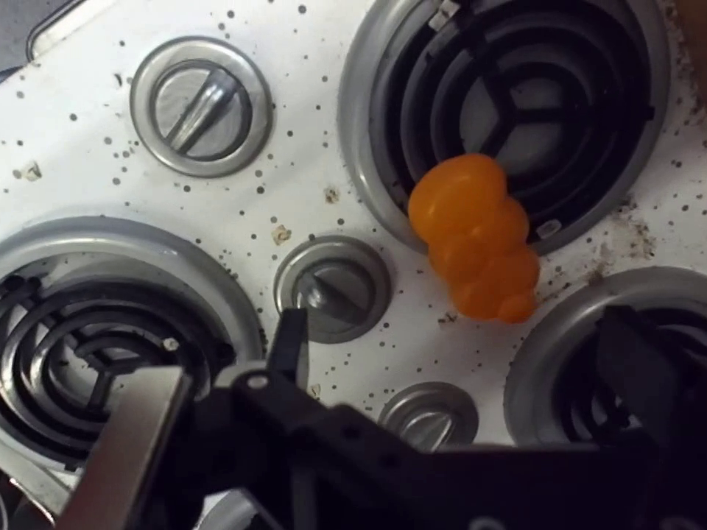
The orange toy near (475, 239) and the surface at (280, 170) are 3.6 inches apart.
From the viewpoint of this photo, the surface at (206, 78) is 8.7 inches away.
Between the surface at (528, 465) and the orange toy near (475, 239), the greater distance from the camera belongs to the orange toy near (475, 239).
